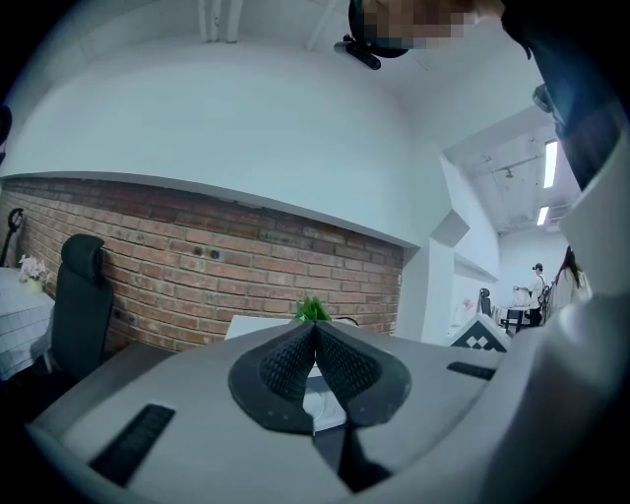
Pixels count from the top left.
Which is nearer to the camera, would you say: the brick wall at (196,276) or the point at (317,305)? the point at (317,305)
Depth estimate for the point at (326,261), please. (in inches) ~27.3 in
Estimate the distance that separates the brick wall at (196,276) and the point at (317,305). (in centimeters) ~48.2 cm
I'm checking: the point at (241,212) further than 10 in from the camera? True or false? true
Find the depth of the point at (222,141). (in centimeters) ~43.2 cm
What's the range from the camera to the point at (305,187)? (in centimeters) ~53.9 cm
